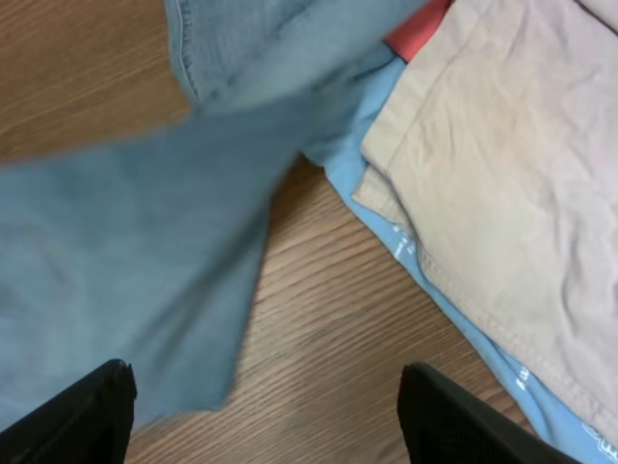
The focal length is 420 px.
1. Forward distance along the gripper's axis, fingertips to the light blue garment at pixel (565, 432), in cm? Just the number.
12.7
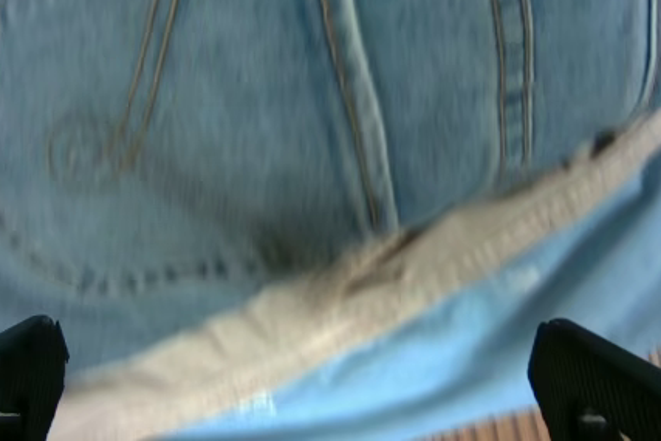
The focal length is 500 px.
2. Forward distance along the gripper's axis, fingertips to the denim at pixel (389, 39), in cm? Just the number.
5.4
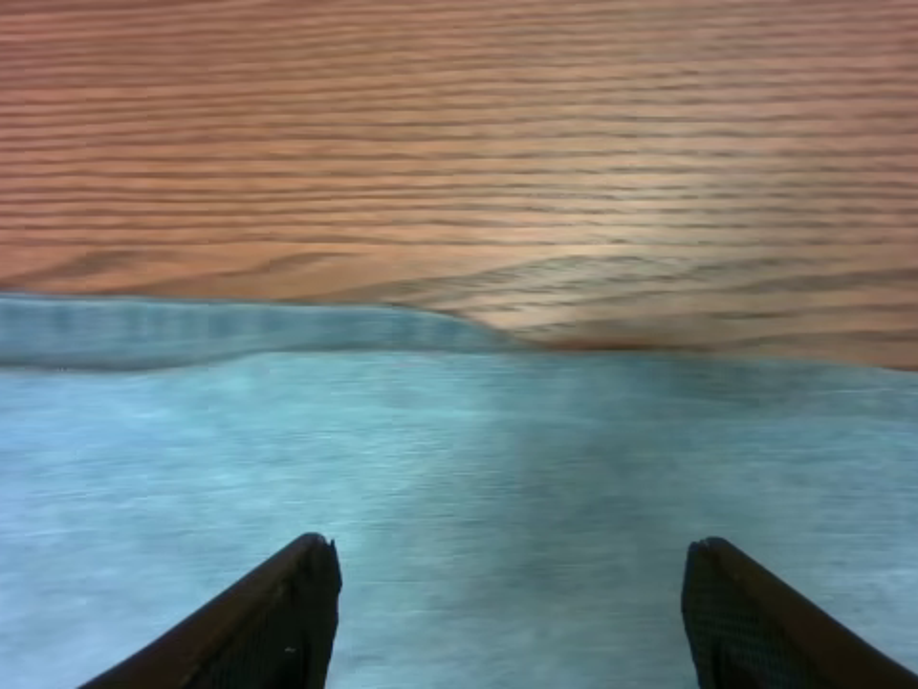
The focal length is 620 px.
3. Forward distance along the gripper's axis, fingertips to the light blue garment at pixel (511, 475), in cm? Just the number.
8.4
